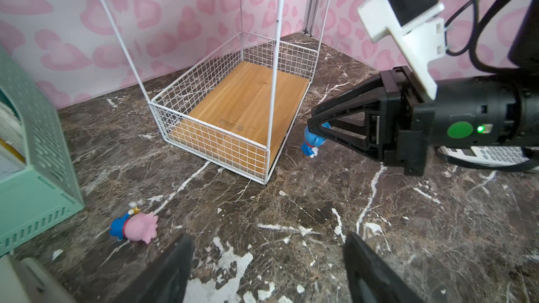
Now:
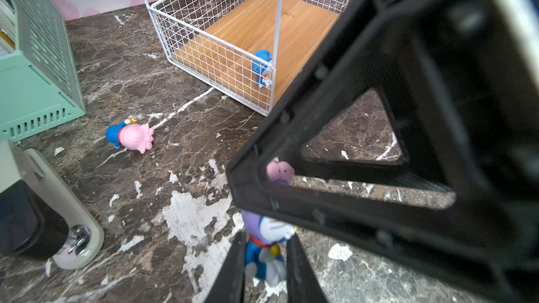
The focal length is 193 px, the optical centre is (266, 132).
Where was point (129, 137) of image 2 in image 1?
[135, 230]
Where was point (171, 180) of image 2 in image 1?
hidden
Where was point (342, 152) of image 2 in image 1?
[333, 209]
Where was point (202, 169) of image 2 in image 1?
[208, 249]
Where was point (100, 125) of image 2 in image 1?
[100, 218]
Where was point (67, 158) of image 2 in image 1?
[67, 261]
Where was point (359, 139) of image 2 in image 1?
[345, 194]
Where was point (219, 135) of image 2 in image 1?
[219, 210]
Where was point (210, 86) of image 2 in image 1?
[206, 161]
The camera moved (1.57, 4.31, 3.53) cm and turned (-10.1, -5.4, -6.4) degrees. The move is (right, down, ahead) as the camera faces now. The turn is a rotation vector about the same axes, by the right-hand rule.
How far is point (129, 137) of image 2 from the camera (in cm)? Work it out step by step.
Match in image 1: (135, 230)
Lens distortion: small, but non-square pixels can throw off triangulation
Depth ~ 22.0 cm
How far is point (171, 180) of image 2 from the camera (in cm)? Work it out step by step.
Match in image 1: hidden, so can't triangulate
Depth ~ 22.1 cm
